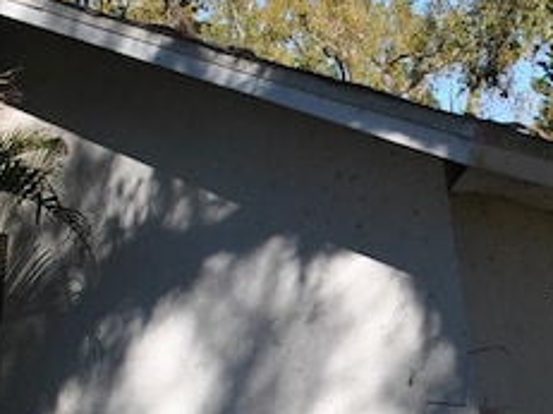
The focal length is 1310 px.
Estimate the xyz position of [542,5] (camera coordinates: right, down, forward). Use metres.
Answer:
(2.79, -2.12, 13.72)

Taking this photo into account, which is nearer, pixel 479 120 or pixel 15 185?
pixel 479 120

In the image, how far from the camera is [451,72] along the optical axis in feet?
80.2

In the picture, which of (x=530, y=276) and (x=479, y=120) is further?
(x=530, y=276)

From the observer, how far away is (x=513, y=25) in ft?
45.3

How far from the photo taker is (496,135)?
14.7ft

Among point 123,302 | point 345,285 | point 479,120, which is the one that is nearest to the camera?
point 479,120

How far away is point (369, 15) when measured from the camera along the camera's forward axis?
27263mm

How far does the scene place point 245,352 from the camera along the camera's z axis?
18.4 feet

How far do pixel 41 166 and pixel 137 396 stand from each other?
53.6 inches

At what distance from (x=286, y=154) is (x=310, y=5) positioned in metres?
22.7

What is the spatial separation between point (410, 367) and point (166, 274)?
1.44m

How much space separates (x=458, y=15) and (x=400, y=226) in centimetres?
1849

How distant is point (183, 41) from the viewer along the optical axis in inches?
218

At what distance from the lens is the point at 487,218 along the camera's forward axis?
16.8 feet

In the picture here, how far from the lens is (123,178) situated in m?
6.32

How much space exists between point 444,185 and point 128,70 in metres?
1.95

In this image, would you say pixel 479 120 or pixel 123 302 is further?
pixel 123 302

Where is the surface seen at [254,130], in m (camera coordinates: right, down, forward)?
(-0.09, -0.32, 5.68)

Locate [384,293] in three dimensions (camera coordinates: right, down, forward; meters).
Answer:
(0.42, 0.34, 5.15)

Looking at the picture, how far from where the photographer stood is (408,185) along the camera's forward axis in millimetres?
5123

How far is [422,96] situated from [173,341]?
20098 millimetres

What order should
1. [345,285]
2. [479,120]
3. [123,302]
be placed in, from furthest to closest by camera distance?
[123,302] > [345,285] > [479,120]
